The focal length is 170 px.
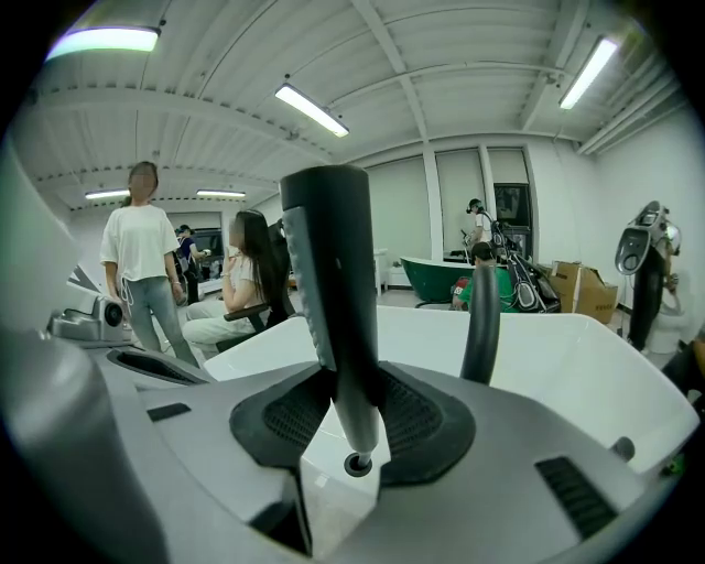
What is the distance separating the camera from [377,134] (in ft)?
8.084

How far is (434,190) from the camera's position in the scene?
2.632 meters

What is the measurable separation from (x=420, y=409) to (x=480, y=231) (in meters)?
2.928

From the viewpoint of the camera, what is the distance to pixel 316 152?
106.27 inches

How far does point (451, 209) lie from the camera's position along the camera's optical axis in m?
2.686

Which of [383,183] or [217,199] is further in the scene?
[217,199]

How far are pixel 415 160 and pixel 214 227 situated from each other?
598.7 cm

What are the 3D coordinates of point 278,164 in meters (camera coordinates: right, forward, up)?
(-1.708, 3.103, 2.580)

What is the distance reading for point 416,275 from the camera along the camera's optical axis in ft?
8.104

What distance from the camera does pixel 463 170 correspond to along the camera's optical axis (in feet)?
7.816

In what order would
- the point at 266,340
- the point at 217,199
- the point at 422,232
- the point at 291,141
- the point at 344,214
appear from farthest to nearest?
the point at 217,199 > the point at 422,232 > the point at 291,141 > the point at 266,340 > the point at 344,214

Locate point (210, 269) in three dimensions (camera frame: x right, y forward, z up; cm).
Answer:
(-454.6, 431.5, 33.2)

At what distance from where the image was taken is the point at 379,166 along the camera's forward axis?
306.2 cm

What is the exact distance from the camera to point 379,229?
133.60 inches

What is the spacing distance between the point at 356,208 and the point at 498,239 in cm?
298.9

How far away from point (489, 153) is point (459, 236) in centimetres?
166.4

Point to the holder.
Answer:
[355,464]

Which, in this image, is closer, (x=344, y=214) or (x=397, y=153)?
(x=344, y=214)
